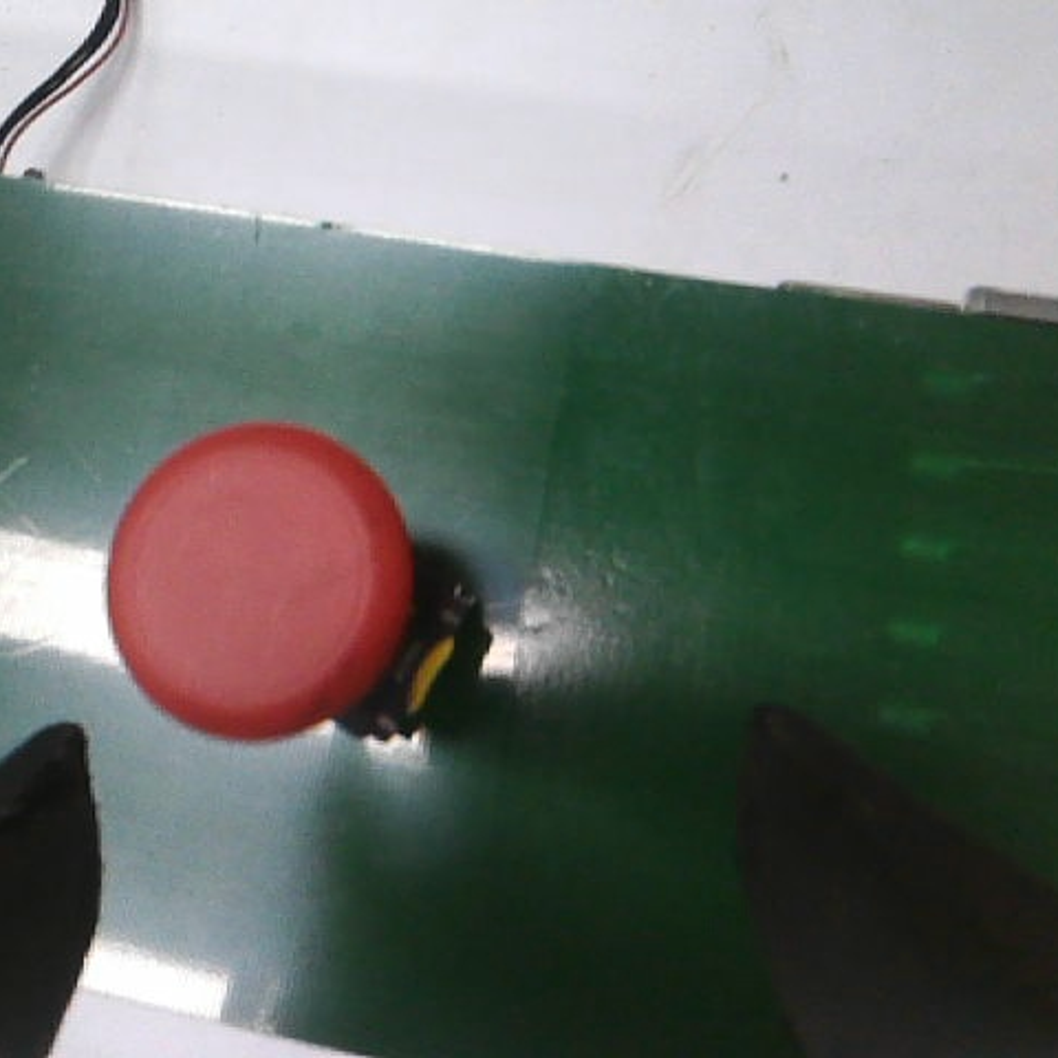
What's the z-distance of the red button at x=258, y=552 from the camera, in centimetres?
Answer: About 13 cm.
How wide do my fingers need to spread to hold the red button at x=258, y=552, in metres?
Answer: Looks like 0.04 m.
